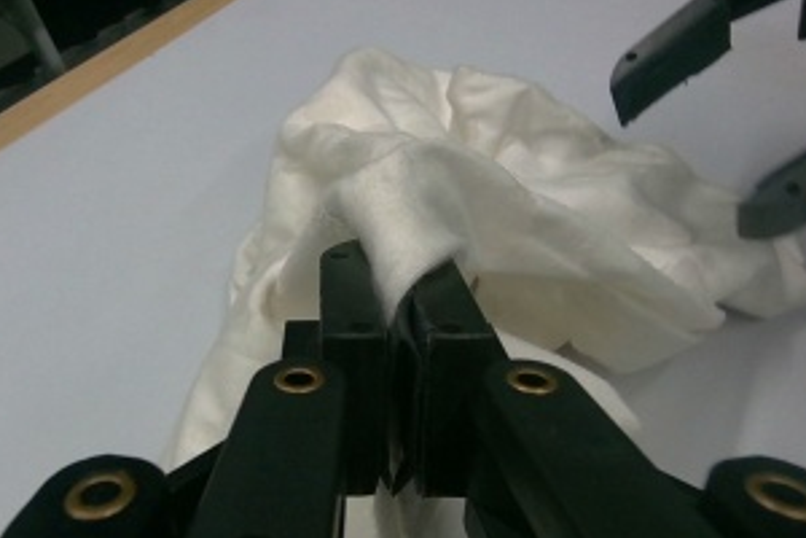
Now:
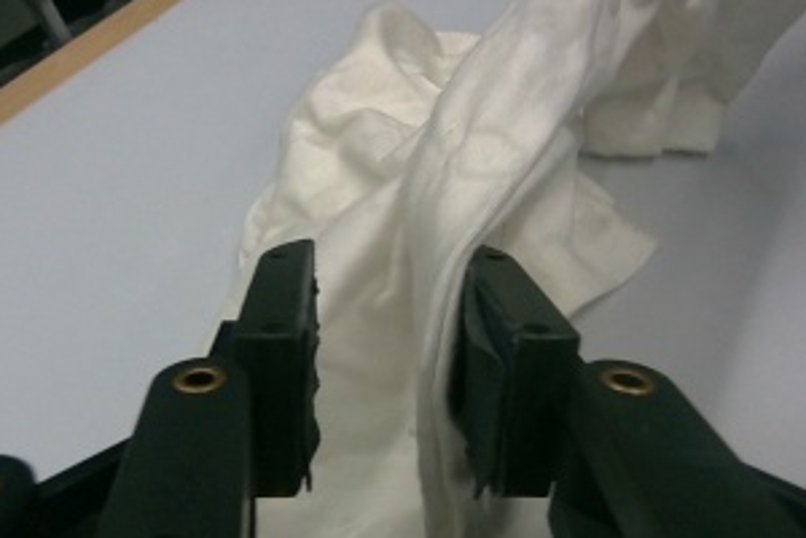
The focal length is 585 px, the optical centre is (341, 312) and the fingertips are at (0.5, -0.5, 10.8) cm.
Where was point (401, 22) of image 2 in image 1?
[381, 63]
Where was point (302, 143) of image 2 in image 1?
[282, 175]
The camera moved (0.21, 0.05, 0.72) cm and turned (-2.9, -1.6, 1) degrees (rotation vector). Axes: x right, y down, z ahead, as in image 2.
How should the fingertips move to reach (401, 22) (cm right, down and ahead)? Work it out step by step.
Match in image 1: (381, 63)
Lens distortion: small
With the camera's turn undone = (381, 63) rotated by (2.9, 1.6, -1) degrees = (394, 26)
Disparity in x = 394 − 401 = -7 px, too small to triangulate
Depth by eye ≈ 24.7 cm
Right of the camera = (x − centre x) × depth / focal length = (401 − 341) × 24.7 / 585 = 2.5 cm
Down from the camera = (y − centre y) × depth / focal length = (22 − 312) × 24.7 / 585 = -12.2 cm
From the fingertips = (right, down, depth) − fingertips = (2.5, -12.2, 24.7) − (0.5, -0.5, 10.8) = (2.0, -11.7, 13.9) cm
Between the fingers? no
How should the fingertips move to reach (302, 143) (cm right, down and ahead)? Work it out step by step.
Match in image 1: (282, 175)
Lens distortion: small
With the camera's turn undone = (282, 175) rotated by (2.9, 1.6, -1) degrees = (295, 145)
Disparity in x = 295 − 302 = -7 px, too small to triangulate
Depth by eye ≈ 21.5 cm
Right of the camera = (x − centre x) × depth / focal length = (302 − 341) × 21.5 / 585 = -1.4 cm
Down from the camera = (y − centre y) × depth / focal length = (143 − 312) × 21.5 / 585 = -6.2 cm
From the fingertips = (right, down, depth) − fingertips = (-1.4, -6.2, 21.5) − (0.5, -0.5, 10.8) = (-1.9, -5.7, 10.7) cm
Between the fingers? no
